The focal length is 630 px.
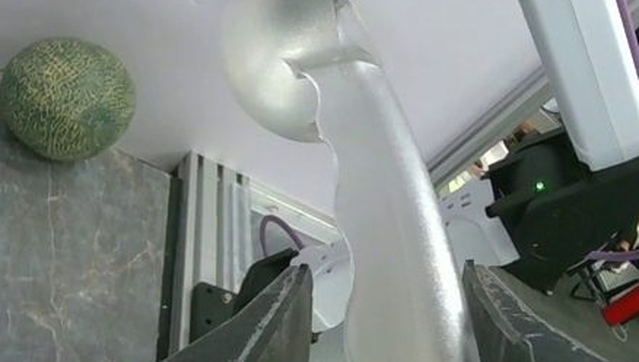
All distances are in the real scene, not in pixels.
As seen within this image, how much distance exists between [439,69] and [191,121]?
317mm

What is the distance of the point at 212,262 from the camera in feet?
2.423

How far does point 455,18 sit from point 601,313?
365.2 centimetres

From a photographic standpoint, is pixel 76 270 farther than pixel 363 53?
Yes

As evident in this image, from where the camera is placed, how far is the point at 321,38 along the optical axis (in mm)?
182

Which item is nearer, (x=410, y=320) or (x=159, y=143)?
(x=410, y=320)

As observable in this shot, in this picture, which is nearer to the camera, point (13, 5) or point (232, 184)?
point (13, 5)

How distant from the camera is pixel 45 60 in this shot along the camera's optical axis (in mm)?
614

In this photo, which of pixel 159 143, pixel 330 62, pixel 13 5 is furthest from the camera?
pixel 159 143

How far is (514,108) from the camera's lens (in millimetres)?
813

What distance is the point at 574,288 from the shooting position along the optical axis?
12.402ft

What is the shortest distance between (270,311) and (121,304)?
55.5cm

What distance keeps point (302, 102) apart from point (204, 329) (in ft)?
1.679

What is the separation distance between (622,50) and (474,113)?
45.5 centimetres

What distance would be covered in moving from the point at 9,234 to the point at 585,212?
1.624ft

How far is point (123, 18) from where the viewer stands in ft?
2.311

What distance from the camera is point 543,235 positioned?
451mm

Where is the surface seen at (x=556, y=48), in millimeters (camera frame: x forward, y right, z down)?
(391, 152, -85)

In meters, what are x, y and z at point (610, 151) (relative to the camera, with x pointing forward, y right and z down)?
(0.422, 0.204, -0.021)

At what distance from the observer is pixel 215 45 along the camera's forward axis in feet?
2.428

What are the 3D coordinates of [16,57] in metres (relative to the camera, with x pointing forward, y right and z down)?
(0.625, -0.280, -0.115)

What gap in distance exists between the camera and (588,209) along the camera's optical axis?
0.433 m

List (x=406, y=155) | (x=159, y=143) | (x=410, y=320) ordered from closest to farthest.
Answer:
(x=410, y=320) < (x=406, y=155) < (x=159, y=143)
